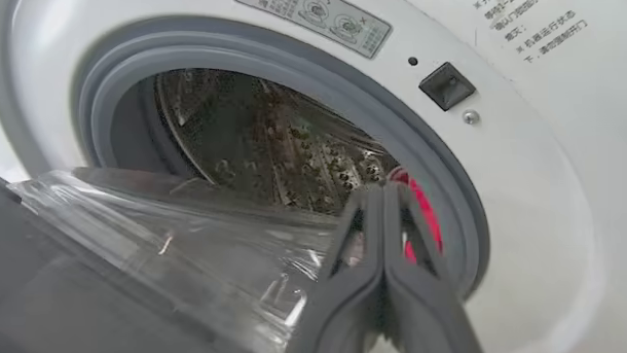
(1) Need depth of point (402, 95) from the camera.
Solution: 27.5 cm
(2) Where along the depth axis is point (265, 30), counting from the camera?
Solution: 28.2 cm
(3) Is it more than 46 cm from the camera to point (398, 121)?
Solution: no
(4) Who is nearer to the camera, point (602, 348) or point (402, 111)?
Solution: point (402, 111)
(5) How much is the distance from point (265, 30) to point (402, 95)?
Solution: 8.4 cm
